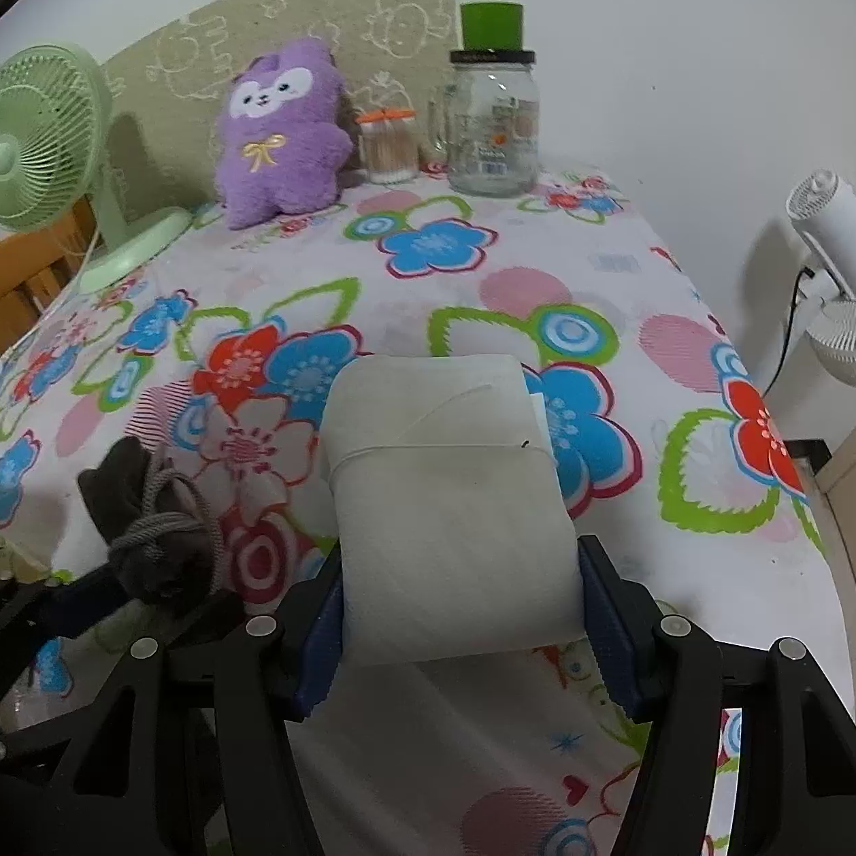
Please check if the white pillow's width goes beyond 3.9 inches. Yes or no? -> no
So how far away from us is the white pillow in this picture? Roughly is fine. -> 4 inches
